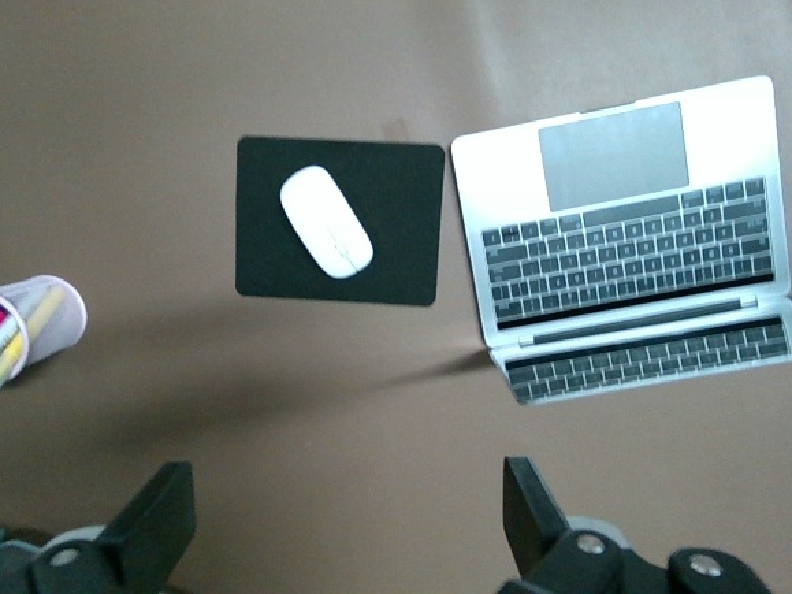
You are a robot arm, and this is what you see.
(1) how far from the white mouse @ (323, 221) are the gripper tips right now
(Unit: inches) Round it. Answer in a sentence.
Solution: The straight-line distance between the gripper tips and the white mouse @ (323, 221) is 14 in.
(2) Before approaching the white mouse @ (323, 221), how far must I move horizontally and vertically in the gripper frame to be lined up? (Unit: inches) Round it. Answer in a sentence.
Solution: To line the gripper up with the white mouse @ (323, 221) in its own frame, it should move 2 in to the left and 3 in up.
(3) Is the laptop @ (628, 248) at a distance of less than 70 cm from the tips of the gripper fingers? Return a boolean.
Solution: True
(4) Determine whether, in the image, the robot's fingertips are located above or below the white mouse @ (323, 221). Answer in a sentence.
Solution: In the image, the robot's fingertips are below the white mouse @ (323, 221).
